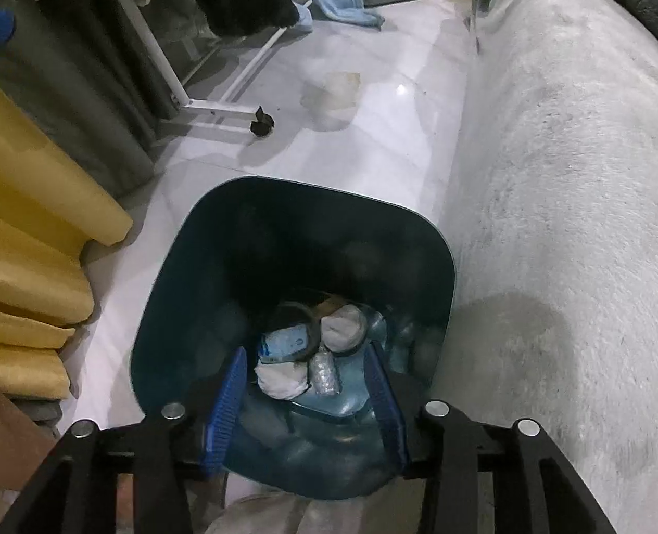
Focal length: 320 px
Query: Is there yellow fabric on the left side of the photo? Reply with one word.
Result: Yes
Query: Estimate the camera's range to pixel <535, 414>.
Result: 83 mm
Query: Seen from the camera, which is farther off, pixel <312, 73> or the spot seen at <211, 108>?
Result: pixel <312, 73>
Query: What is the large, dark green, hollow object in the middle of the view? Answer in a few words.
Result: A plastic bin
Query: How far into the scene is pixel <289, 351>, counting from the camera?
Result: 444 mm
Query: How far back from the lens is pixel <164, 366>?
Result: 249 mm
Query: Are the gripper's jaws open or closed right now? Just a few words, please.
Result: Open
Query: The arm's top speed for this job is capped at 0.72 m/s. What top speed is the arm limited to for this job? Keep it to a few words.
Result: 0.72 m/s
